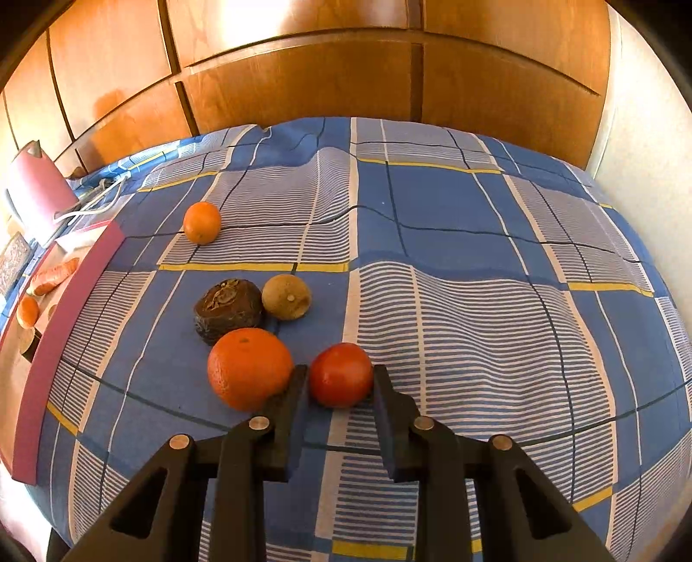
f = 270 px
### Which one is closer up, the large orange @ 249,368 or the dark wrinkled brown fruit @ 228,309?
the large orange

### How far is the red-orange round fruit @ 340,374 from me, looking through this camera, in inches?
4.1 inches

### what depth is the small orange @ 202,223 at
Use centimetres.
18.3 centimetres

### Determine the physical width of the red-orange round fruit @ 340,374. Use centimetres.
2.7 centimetres

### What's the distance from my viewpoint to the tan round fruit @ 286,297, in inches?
5.3 inches

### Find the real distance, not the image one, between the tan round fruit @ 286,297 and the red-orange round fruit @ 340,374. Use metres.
0.052 metres

